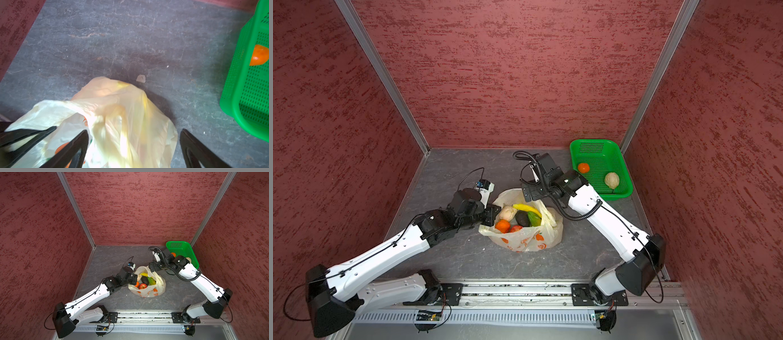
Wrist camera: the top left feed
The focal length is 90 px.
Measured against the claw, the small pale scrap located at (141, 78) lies right.
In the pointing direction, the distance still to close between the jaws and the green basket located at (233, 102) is 4.4 inches.
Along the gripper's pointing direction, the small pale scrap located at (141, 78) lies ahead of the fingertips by 10.0 inches.
